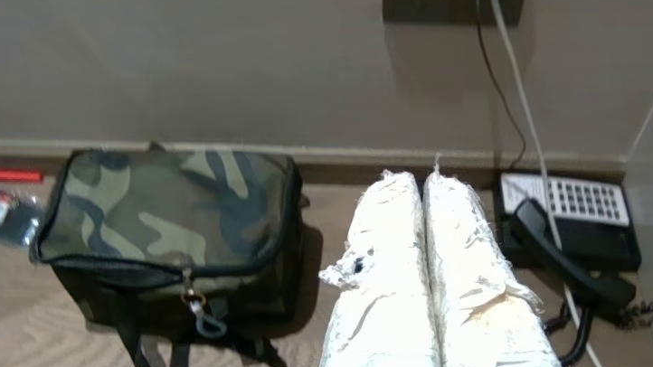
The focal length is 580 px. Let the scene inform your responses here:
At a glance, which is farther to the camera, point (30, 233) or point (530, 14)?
point (30, 233)

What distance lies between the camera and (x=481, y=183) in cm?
96.9

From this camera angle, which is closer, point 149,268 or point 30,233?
point 149,268

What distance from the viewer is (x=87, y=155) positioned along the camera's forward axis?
2.765ft

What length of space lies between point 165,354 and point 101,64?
0.419 meters

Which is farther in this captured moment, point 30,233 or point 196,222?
point 30,233

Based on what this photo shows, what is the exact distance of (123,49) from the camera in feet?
2.778

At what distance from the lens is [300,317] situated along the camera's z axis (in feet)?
2.790

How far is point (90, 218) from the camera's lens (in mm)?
776

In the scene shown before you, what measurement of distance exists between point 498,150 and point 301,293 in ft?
1.261

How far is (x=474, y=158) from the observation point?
0.943 meters

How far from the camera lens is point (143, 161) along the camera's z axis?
32.45 inches

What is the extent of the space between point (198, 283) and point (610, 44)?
0.615 metres

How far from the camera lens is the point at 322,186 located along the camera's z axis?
3.312ft

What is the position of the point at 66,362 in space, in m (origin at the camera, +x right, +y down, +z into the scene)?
(-0.362, 0.250, 0.831)

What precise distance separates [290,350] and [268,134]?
0.341 metres

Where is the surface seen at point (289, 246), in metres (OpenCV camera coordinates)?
(-0.046, 0.082, 0.763)

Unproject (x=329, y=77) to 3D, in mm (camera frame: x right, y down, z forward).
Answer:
(6, -150, 852)

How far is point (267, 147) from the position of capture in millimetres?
973

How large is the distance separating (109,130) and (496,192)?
2.061 feet

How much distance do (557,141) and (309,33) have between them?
419 mm
